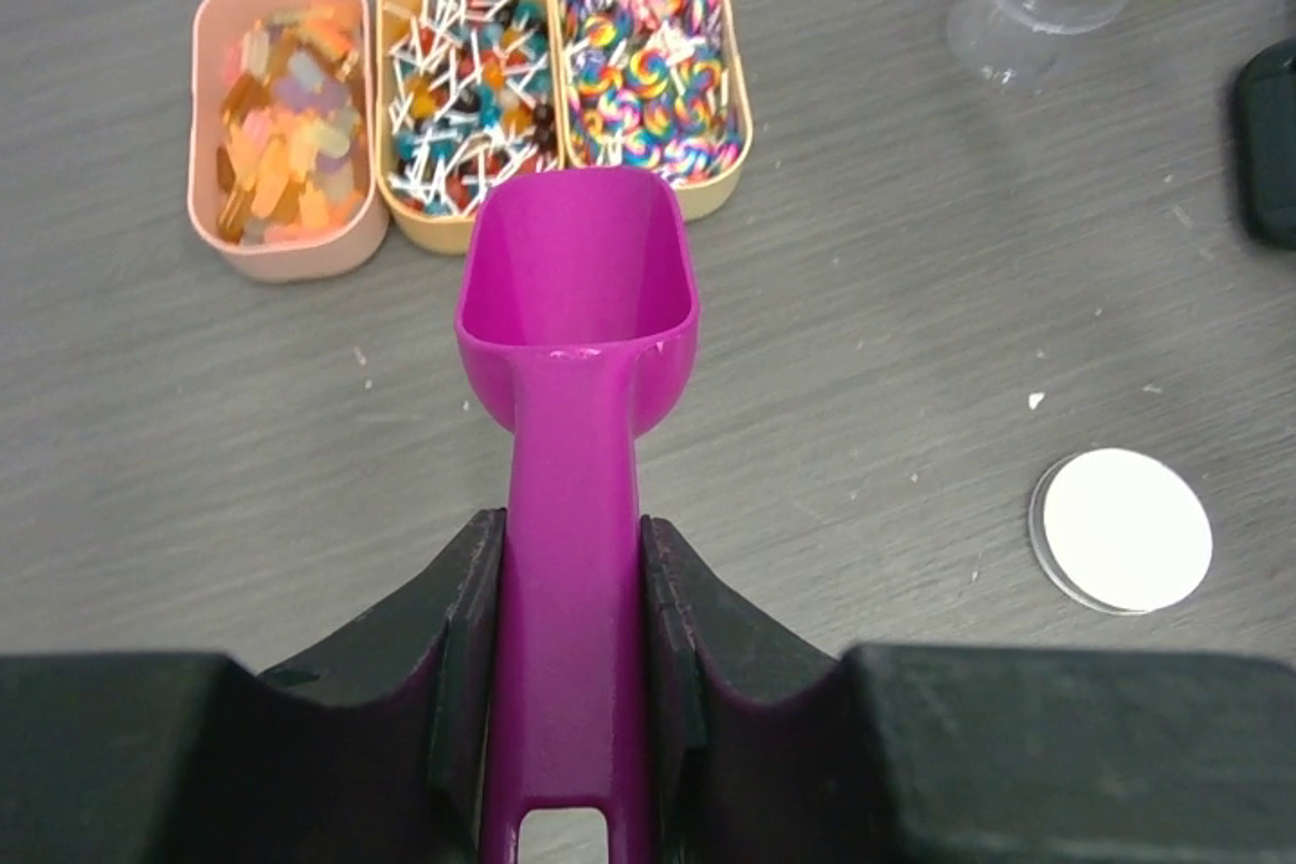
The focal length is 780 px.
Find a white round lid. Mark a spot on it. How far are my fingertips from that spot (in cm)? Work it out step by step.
Where the fingertips would meet: at (569, 530), depth: about 14.9 cm
White round lid: at (1120, 531), depth: about 38.6 cm
Forward = object depth - fingertip depth = 38.6 - 14.9 = 23.7 cm
Right of the fingertips: about 27.2 cm
Down from the fingertips: about 2.9 cm
Total distance = sqrt(forward^2 + right^2 + down^2) = sqrt(23.7^2 + 27.2^2 + 2.9^2) = 36.2 cm
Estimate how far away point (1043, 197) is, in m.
0.45
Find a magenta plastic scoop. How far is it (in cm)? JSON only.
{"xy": [580, 305], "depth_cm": 23.3}
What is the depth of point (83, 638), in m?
0.39
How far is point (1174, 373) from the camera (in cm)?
42.1
